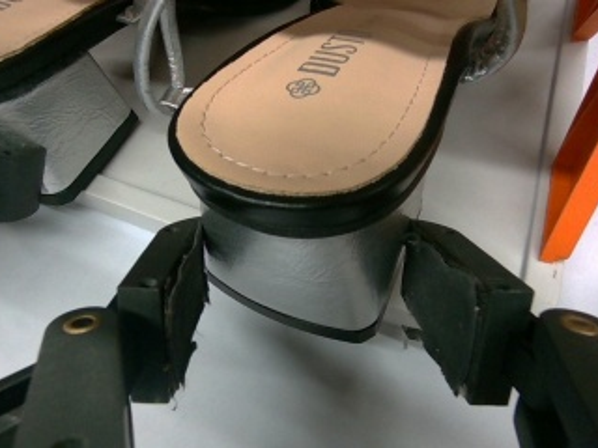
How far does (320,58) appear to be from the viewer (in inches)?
3.54

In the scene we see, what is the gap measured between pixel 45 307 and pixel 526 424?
0.458 feet

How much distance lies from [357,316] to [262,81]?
5.4cm

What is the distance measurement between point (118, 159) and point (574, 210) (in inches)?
6.03

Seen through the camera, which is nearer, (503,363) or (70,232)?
(503,363)

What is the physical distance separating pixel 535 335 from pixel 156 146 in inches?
5.56

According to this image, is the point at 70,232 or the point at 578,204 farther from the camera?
the point at 70,232

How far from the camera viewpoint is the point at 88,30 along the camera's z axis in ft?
0.398

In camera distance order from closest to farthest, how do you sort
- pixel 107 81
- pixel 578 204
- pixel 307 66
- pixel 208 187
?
pixel 208 187 < pixel 307 66 < pixel 578 204 < pixel 107 81

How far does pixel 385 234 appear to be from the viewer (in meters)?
0.078

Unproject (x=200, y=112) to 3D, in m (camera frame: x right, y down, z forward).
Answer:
(-0.020, -0.022, 0.080)

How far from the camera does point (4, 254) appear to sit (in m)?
0.145

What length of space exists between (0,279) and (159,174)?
0.225ft

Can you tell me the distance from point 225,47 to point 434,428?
6.93 inches

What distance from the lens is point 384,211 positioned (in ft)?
0.230

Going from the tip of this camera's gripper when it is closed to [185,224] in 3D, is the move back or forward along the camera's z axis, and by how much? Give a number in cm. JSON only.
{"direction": "back", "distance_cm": 2.5}

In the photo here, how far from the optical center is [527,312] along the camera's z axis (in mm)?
68

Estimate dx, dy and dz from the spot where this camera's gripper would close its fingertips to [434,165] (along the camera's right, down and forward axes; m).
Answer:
(0.047, -0.027, 0.034)

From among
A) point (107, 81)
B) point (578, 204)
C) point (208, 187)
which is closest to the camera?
point (208, 187)

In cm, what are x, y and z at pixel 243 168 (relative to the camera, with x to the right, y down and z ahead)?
(-1.0, -0.9, 6.9)

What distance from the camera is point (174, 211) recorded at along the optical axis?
0.140 metres

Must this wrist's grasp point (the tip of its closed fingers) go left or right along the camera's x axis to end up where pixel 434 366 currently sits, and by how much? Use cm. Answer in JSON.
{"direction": "right", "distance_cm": 3.8}

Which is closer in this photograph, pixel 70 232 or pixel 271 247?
pixel 271 247

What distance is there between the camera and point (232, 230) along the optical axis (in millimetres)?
76

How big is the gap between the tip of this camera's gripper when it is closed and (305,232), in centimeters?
4.5

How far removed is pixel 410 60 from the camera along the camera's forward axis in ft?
0.288

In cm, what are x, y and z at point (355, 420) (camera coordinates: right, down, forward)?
(1.5, 5.4, 11.2)
